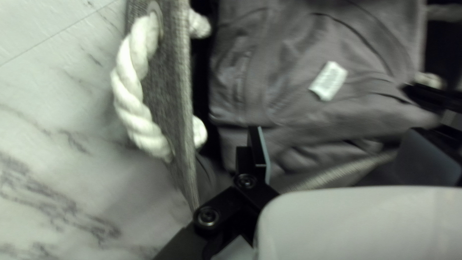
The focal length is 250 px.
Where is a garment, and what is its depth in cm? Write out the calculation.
Pixel: (281, 36)
Opposite edges: (210, 89), (399, 89)
Apparent span = 399 - 210 = 189 px
Real span ~ 17.6 cm
Distance from the camera = focal length * real span / apparent span = 250 * 17.6 / 189 = 23.3 cm
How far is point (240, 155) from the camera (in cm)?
13.0
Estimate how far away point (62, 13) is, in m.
0.182
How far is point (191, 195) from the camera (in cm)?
15.8
